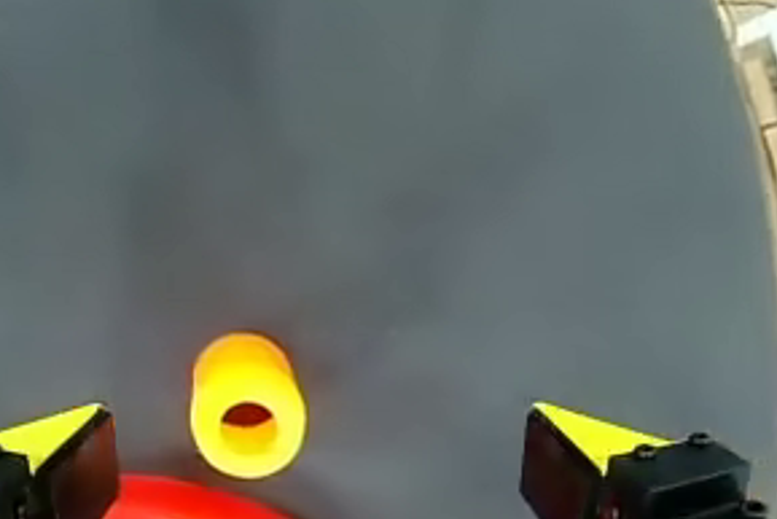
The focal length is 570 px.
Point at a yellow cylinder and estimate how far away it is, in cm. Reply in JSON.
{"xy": [246, 410], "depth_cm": 13.9}
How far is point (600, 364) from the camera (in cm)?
20.3
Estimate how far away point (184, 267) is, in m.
0.178
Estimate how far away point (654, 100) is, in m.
0.218
